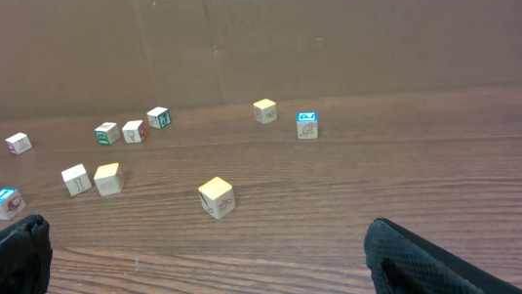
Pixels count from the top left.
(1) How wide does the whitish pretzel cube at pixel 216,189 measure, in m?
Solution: My estimate is 0.040 m.
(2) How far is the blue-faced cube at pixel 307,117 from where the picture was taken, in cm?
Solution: It's roughly 46.6 cm from the lens.
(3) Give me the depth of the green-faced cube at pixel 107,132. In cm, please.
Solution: About 56.7 cm from the camera.
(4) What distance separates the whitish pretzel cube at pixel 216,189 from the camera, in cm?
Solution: Roughly 35.8 cm.
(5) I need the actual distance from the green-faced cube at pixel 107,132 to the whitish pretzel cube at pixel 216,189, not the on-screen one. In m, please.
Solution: Around 0.290 m.
